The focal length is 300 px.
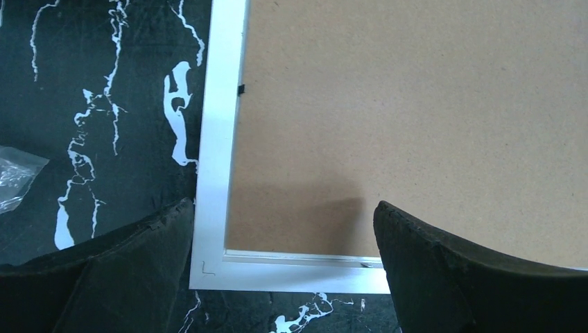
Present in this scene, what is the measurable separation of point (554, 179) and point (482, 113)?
64 mm

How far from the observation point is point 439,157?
6.67 inches

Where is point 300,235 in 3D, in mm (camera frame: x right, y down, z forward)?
(7, 37, 166)

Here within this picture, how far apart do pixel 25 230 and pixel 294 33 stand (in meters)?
0.17

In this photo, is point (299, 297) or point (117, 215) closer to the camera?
point (117, 215)

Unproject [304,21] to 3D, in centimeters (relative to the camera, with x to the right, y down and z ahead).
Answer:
(0.8, -7.6, 15.3)

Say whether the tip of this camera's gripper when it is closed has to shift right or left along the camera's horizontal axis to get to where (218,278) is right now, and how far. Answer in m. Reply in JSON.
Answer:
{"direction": "left", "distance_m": 0.035}

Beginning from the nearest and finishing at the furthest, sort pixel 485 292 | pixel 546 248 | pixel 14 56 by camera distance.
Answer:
pixel 485 292
pixel 14 56
pixel 546 248

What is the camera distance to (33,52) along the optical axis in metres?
0.14

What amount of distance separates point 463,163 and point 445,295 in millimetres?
113

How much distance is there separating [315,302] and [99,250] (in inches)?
5.06

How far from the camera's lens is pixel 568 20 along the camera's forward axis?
6.66 inches

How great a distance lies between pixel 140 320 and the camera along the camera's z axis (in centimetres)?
9.4

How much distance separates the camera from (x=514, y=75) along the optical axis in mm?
169

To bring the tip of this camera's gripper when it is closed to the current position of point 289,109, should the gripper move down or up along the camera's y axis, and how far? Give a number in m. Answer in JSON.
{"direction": "up", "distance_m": 0.049}

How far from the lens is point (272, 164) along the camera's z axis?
0.16 meters

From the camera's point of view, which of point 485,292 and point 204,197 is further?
point 204,197

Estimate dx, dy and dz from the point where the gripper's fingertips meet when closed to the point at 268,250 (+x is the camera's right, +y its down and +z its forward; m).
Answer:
(-0.009, 0.027, 0.015)

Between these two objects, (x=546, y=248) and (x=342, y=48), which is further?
(x=546, y=248)

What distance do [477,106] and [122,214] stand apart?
7.94 inches

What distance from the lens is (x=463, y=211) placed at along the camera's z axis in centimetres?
17.6

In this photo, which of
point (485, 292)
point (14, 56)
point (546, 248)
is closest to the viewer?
point (485, 292)

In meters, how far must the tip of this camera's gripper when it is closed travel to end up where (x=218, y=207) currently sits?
0.03

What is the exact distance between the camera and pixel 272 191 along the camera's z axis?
16.2 centimetres

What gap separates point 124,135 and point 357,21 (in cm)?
13.3

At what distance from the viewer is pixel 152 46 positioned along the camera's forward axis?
14.7 centimetres

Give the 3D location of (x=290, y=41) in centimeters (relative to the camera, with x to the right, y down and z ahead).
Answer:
(0.1, -6.6, 15.4)
